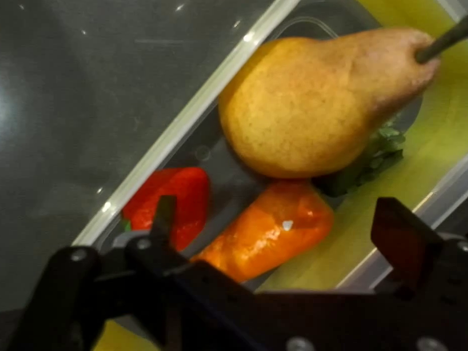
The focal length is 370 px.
How wide is the pear from the gripper's point of view? Answer: 0.054 m
From the camera's point of view, is the pear or the orange vegetable @ (271, 231) farther away? Answer: The orange vegetable
How long is the pear physically? Answer: 0.082 m
distance camera the red vegetable @ (193, 201) Answer: 0.200 m
